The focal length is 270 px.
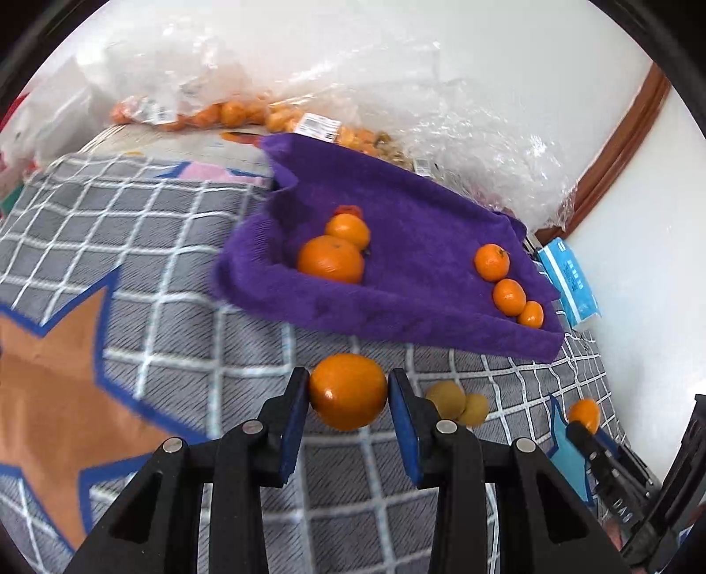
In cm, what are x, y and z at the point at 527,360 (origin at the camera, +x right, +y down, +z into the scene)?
(18.9, 5.7, 23.6)

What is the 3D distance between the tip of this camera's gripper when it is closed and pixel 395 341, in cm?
6.4

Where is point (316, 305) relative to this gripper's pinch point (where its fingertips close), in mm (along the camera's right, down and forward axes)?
(-17, -35, 18)

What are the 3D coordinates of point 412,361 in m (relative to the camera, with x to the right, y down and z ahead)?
(0.045, 0.038, 0.182)

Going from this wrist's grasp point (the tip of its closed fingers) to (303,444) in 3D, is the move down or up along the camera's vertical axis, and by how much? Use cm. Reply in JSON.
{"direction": "down", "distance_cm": 3.4}

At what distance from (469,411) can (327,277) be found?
0.414 ft

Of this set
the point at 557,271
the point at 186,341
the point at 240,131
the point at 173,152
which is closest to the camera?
the point at 186,341

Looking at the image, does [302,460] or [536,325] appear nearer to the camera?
[302,460]

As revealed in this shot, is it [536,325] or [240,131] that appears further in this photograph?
[240,131]

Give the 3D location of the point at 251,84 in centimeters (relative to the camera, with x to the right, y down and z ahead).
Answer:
(-14.7, -33.8, 29.2)

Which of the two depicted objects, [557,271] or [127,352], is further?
[557,271]

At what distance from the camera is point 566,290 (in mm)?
343

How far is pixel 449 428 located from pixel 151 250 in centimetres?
19.7

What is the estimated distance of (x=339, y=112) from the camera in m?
0.300

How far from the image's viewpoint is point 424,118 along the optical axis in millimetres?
322

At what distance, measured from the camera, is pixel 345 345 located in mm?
166

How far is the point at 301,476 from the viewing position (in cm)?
11.1

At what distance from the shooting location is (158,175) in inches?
7.31

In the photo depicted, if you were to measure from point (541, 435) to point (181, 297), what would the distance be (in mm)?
312

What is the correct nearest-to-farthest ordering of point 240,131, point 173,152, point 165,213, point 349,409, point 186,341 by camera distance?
point 349,409 → point 186,341 → point 165,213 → point 173,152 → point 240,131

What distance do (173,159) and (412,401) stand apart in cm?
29.6

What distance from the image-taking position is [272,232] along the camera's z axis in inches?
5.57

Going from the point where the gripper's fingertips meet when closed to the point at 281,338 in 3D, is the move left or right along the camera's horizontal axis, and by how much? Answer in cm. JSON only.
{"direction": "left", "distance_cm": 3.8}

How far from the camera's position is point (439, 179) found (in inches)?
13.68

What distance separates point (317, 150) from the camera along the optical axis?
0.824 feet

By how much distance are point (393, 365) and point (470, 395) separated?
5.8 centimetres

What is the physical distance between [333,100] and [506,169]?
26.6 cm
